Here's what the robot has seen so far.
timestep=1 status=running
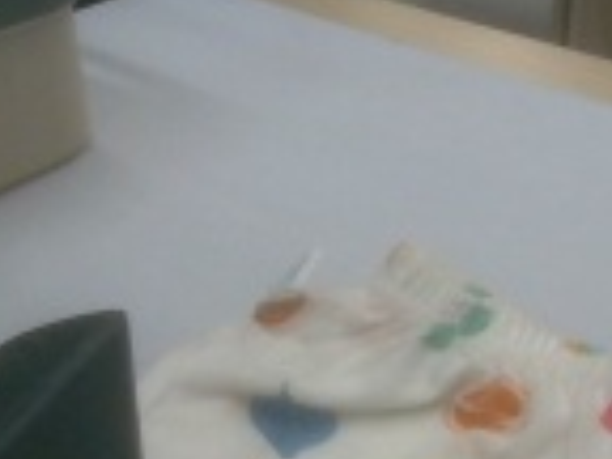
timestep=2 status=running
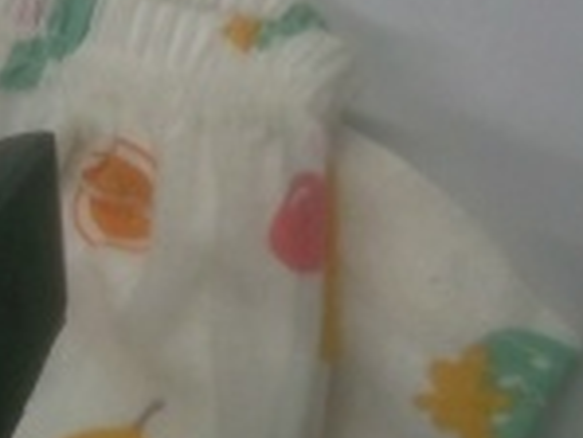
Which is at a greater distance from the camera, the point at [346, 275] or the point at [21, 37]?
point at [21, 37]
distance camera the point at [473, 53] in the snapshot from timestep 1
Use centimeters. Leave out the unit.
61
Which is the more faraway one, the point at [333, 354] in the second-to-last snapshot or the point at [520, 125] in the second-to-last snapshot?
point at [520, 125] in the second-to-last snapshot
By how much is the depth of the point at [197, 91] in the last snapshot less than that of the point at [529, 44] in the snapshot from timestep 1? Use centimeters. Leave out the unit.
48
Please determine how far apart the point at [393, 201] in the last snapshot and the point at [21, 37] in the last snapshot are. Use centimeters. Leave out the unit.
8
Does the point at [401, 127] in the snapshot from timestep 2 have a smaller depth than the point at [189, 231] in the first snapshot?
yes
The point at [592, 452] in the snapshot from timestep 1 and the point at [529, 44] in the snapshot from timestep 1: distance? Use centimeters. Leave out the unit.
42
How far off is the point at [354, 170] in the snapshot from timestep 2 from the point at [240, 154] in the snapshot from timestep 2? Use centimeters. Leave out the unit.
2
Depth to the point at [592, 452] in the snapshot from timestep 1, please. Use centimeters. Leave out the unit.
25
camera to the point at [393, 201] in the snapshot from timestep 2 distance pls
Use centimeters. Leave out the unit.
13
